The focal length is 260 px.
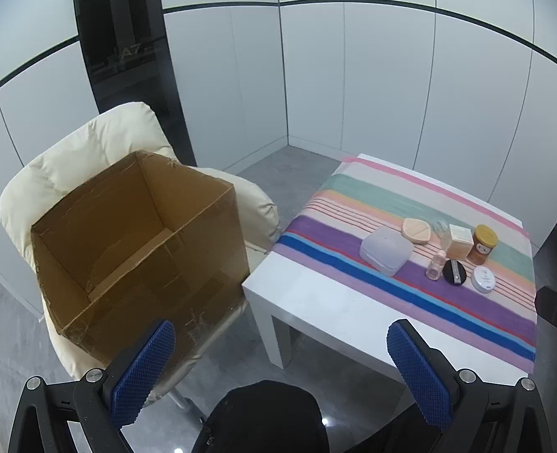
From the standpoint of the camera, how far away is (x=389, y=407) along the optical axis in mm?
580

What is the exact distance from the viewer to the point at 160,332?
3.46 inches

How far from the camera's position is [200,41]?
0.938 m

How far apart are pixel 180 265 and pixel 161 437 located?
2.339 feet

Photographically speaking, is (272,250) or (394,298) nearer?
(394,298)

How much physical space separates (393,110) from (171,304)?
4.409ft

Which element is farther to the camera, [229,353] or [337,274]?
[229,353]

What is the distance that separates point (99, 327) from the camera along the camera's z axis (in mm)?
205

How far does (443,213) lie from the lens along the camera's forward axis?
51.6 cm

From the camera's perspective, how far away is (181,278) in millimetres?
290

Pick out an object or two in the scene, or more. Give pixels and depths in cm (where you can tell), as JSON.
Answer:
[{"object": "dark glass panel", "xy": [124, 51]}, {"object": "cream chair", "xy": [75, 154], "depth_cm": 48.4}]

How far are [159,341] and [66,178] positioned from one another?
654mm

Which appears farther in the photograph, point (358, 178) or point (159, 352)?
point (358, 178)

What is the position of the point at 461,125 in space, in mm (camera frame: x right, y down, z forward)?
(879, -512, 930)

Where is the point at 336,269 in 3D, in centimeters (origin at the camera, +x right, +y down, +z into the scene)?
(9.9, 7.3, 42.6)

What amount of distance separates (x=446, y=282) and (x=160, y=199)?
60.0 centimetres

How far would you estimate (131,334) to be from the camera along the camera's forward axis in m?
0.247

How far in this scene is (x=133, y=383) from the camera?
2.47 inches
